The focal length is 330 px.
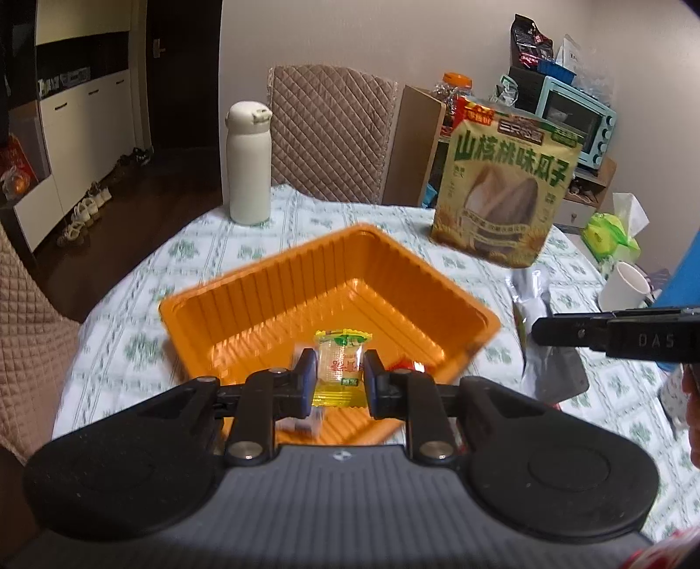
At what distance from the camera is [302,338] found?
34.1cm

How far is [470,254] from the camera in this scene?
50.4 cm

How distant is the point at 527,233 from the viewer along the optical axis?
444mm

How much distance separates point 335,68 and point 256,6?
0.442m

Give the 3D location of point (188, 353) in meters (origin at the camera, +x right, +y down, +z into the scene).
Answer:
(-0.122, 0.061, 0.234)

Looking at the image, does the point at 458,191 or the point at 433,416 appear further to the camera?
the point at 458,191

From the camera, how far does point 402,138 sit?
3.841 feet

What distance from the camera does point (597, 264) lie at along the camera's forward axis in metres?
0.570

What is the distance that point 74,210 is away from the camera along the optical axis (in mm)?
1573

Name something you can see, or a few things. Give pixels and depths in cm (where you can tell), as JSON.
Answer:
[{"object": "green tissue pack", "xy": [613, 232], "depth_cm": 53.1}, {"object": "white mug", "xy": [624, 287]}, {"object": "large sunflower-seed bag", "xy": [503, 193], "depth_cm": 41.6}, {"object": "orange tray", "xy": [271, 280], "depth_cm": 33.7}, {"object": "small yellow snack packet", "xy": [340, 368], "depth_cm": 14.6}, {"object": "white bottle", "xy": [247, 166], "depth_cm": 43.5}]

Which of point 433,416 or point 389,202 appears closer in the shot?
point 433,416

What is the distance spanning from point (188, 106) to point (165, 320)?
2.848m

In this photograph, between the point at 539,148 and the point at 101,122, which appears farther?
the point at 101,122

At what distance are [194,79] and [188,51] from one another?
10.96 inches

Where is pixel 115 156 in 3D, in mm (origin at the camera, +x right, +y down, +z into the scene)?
(-1832, -978, 2039)

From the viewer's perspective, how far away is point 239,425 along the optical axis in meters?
0.069

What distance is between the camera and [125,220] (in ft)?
5.665

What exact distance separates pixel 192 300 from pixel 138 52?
2974mm
